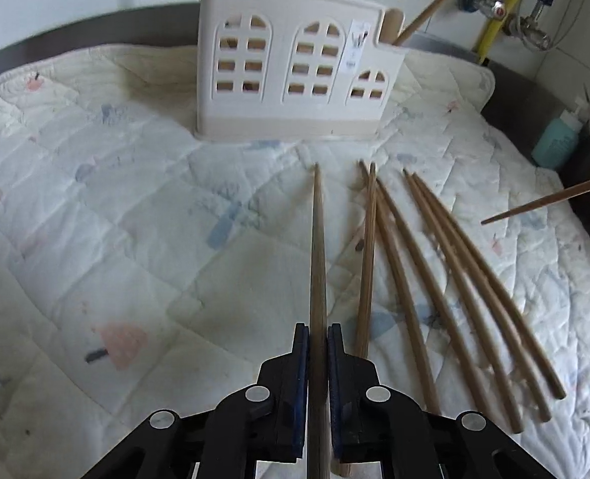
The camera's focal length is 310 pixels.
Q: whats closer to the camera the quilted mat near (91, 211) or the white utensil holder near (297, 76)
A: The closer one is the quilted mat.
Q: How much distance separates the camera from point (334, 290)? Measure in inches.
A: 7.2 in from the camera.
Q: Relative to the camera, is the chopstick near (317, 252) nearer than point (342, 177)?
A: Yes
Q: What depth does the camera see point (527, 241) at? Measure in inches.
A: About 9.8 in.
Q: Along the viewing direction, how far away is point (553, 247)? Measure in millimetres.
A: Depth: 250 mm.
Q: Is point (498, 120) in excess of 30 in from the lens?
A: No
